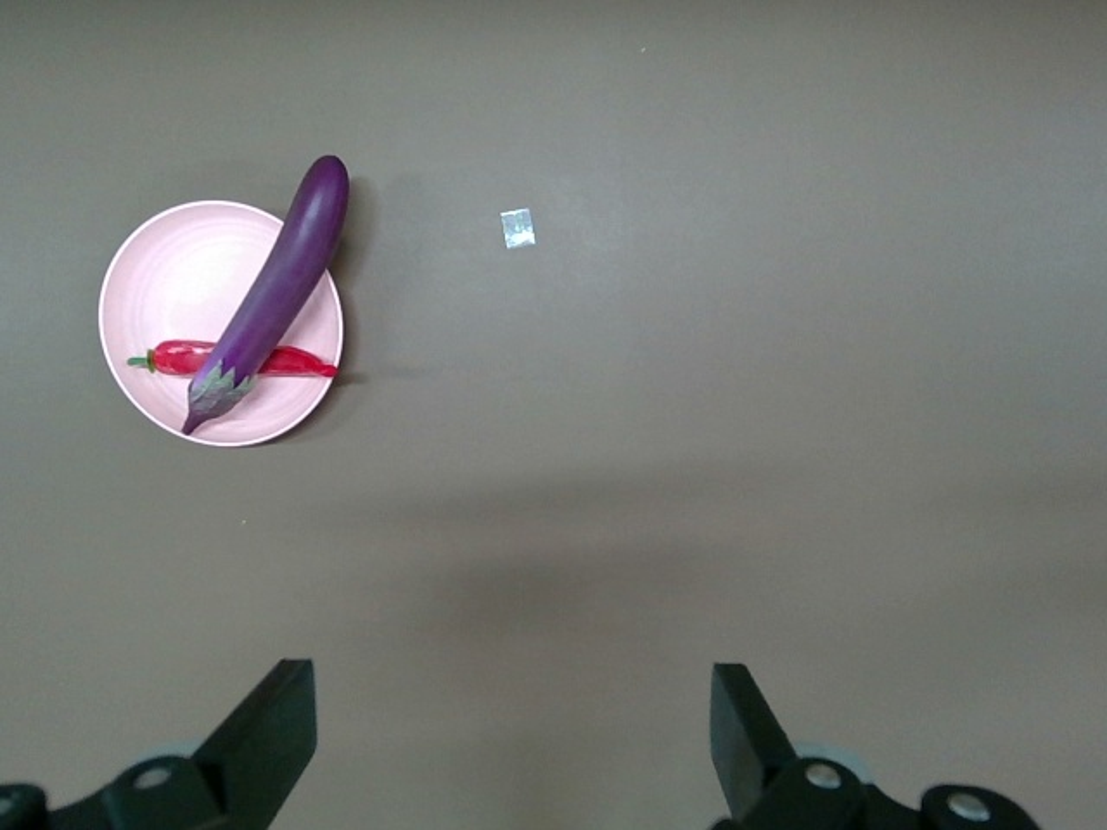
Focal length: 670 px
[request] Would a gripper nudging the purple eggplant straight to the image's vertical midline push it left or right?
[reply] Right.
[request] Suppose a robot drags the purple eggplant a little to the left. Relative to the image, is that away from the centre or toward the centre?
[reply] Away from the centre.
